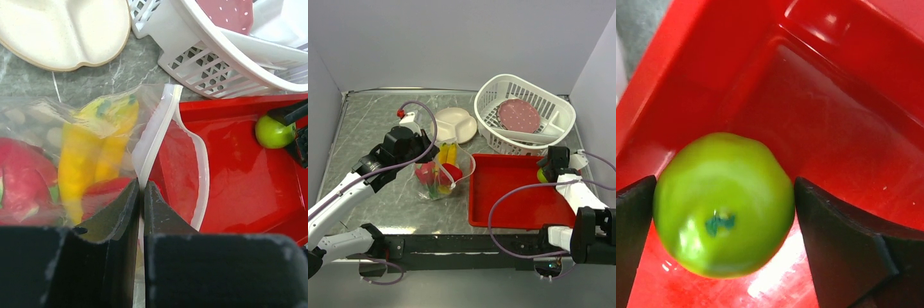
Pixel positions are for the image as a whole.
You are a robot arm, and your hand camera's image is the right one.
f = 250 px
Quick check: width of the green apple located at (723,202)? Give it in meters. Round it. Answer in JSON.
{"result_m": 0.07}

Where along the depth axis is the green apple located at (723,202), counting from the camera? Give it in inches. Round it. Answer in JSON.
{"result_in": 4}

